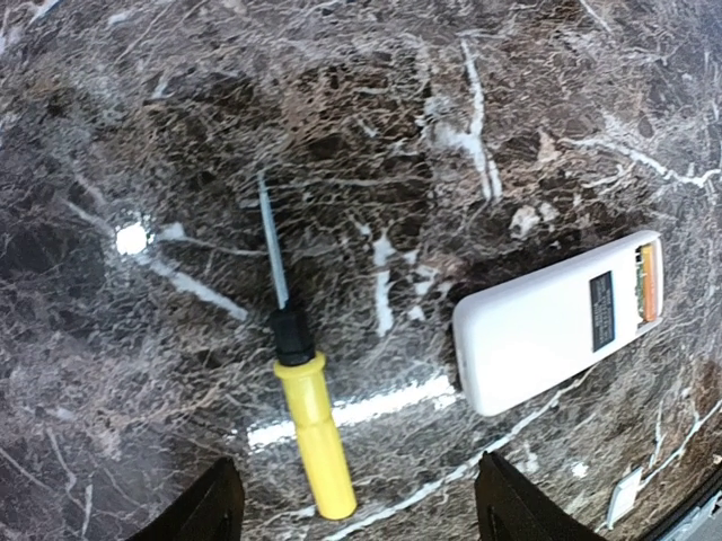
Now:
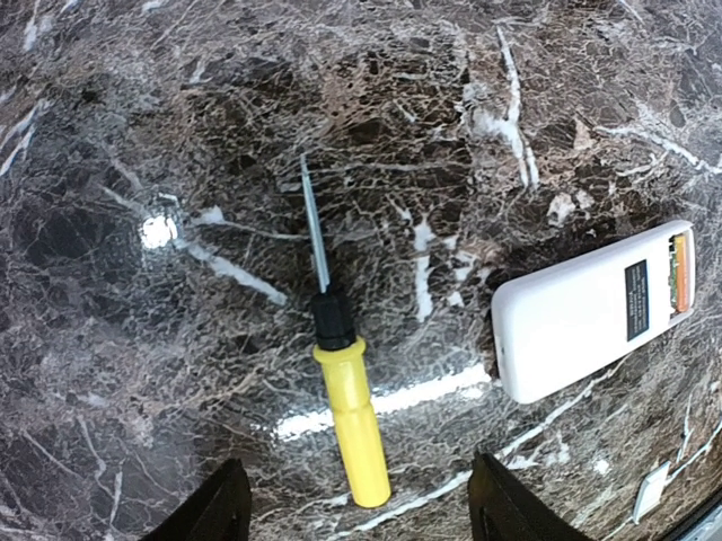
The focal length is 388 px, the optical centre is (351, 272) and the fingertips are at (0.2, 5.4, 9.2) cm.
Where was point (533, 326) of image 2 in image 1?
[495, 340]
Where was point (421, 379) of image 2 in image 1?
[383, 392]
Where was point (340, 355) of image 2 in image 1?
[299, 370]
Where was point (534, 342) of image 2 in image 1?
[496, 355]
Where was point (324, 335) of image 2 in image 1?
[283, 351]
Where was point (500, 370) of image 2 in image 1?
[462, 383]
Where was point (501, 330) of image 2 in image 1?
[463, 344]
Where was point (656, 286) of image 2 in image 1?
[621, 297]
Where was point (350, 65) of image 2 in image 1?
[310, 80]
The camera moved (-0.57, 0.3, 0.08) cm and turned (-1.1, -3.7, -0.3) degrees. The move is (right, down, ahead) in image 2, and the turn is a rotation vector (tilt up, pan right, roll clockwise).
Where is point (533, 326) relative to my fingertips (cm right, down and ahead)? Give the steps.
Match in image 1: (495, 340)
Lens distortion: too large to triangulate
Depth by eye ≈ 13.9 cm
Right of the camera ≈ 7.1 cm
Down from the camera ≈ 2.1 cm
From the fingertips = (right, down, depth) − fingertips = (7.1, 2.1, 13.9) − (0.2, 5.4, 9.2) = (6.9, -3.3, 4.7) cm
Between the fingers? no
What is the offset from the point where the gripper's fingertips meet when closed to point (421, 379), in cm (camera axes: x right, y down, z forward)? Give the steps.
Match in image 1: (383, 392)
Lens distortion: too large to triangulate
Depth by eye ≈ 15.6 cm
Right of the camera ≈ 2.9 cm
Down from the camera ≈ 4.5 cm
From the fingertips = (right, down, depth) − fingertips = (2.9, 4.5, 15.6) − (0.2, 5.4, 9.2) = (2.7, -0.9, 6.4) cm
Between the fingers? no
